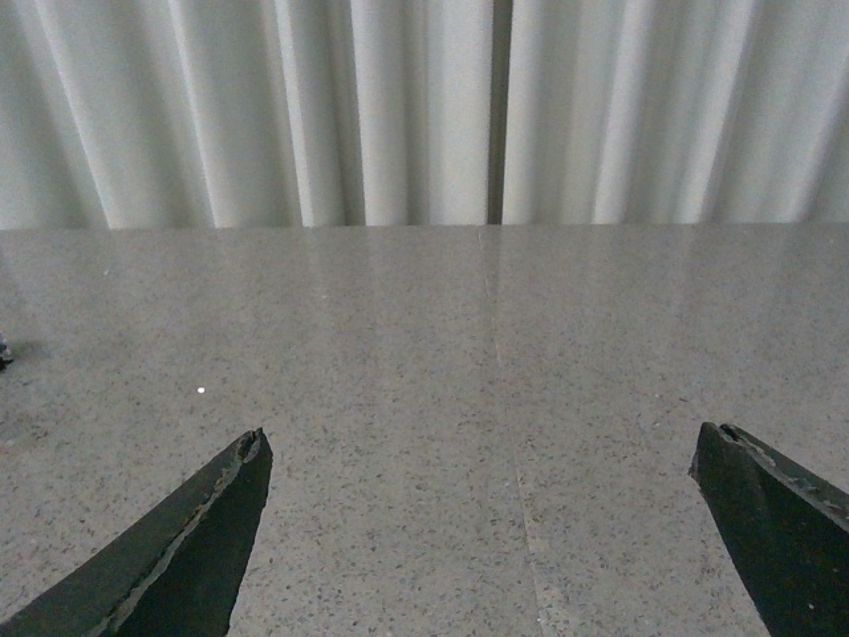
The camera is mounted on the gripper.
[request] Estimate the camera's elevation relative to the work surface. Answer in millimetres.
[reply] about 232 mm
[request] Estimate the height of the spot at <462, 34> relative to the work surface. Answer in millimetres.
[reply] about 222 mm
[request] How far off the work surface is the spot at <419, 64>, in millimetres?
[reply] about 190 mm
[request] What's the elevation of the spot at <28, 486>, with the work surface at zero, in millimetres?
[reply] about 0 mm
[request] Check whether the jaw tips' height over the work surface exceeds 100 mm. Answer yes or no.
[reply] yes
